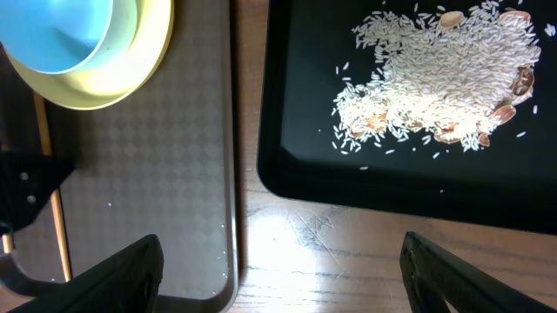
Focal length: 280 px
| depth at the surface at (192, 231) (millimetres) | 280 |
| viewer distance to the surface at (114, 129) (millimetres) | 281 |
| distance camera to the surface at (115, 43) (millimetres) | 236 |
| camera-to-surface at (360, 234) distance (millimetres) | 251 |
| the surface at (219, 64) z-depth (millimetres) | 252 |
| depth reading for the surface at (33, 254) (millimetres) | 322 |
